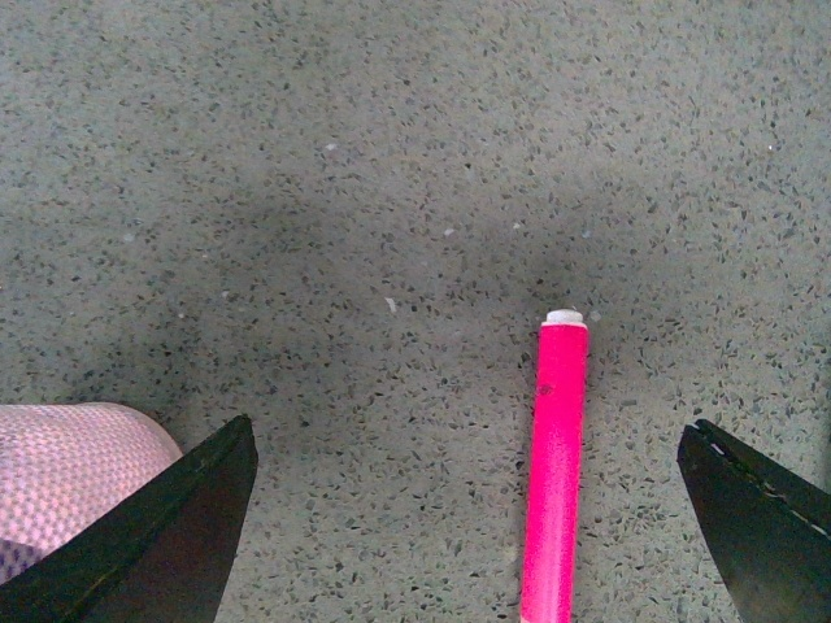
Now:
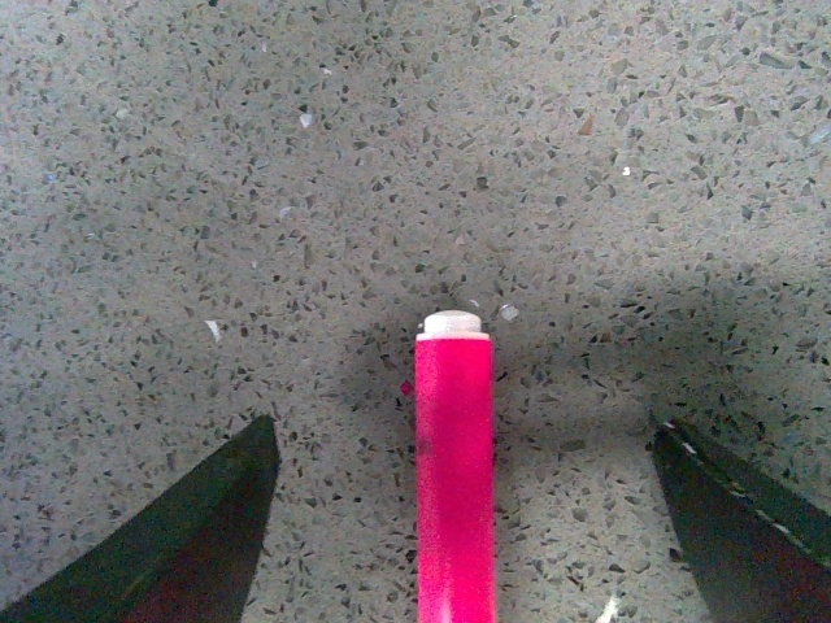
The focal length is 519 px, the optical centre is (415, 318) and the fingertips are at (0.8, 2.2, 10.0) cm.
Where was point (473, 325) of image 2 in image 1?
[577, 318]
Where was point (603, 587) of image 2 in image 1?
[640, 490]
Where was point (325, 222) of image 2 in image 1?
[478, 243]
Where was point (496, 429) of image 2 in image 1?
[583, 390]
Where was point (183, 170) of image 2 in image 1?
[376, 193]
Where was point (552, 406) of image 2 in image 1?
[618, 378]
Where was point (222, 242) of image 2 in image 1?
[402, 246]
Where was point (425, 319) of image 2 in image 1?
[548, 313]
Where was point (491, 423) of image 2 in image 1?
[583, 382]
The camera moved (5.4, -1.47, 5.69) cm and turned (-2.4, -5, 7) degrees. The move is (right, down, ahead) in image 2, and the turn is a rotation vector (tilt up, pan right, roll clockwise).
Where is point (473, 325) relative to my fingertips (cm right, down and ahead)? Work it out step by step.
Same point in image 1: (577, 318)
Lens distortion: small
Without the rotation = (577, 318) rotated by (2.4, 5, -7) degrees = (626, 273)
Disparity in x = 626 - 473 = 153 px
Pixels from centre = 626 - 415 = 211 px
Depth = (focal length * move right - pixels from centre * move ahead) / disparity = (519 * 5.4 - 211 * 5.69) / 153 = (2802.6 - 1200.59) / 153 = 1602.01 / 153 = 10.5 cm
Right of the camera = (x - centre x) * depth / focal length = (473 - 415) * 10.5 / 519 = 1.2 cm
Down from the camera = (y - centre y) * depth / focal length = (325 - 318) * 10.5 / 519 = 0.1 cm
Offset = (right, down, depth) - fingertips = (1.2, 0.1, 10.5) - (0.8, 2.2, 10.0) = (0.4, -2.1, 0.5) cm
Between the fingers? maybe
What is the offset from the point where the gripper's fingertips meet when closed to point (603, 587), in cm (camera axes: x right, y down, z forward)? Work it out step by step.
Same point in image 1: (640, 490)
Lens distortion: small
Without the rotation = (640, 490) rotated by (2.4, 5, -7) degrees = (712, 441)
Disparity in y = 441 - 587 = -146 px
Pixels from centre = 441 - 318 = 123 px
Depth = (focal length * move down - pixels from centre * move ahead) / disparity = (519 * (-1.47) - 123 * 5.69) / (-146) = (-762.93 - 699.87) / (-146) = -1462.8 / (-146) = 10.0 cm
Right of the camera = (x - centre x) * depth / focal length = (603 - 415) * 10.0 / 519 = 3.6 cm
Down from the camera = (y - centre y) * depth / focal length = (587 - 318) * 10.0 / 519 = 5.2 cm
Offset = (right, down, depth) - fingertips = (3.6, 5.2, 10.0) - (0.8, 2.2, 10.0) = (2.8, 3.0, 0.0) cm
Between the fingers? no
